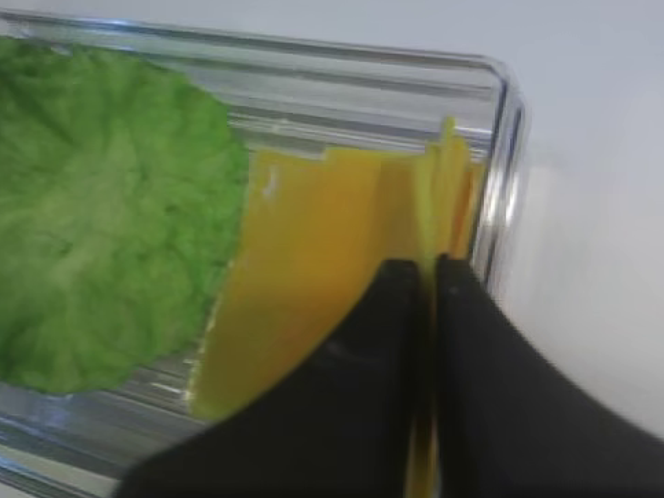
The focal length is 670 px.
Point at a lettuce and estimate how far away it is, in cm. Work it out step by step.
Location: (117, 163)
Opposite edges: (116, 52), (116, 384)
Apparent span = 384 - 52 = 332 px
Physical span: about 11.0 cm
Depth = focal length * physical span / apparent span = 670 * 11.0 / 332 = 22.2 cm
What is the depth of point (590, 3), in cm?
23.6
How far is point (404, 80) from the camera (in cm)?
24.8
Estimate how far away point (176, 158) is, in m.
0.234
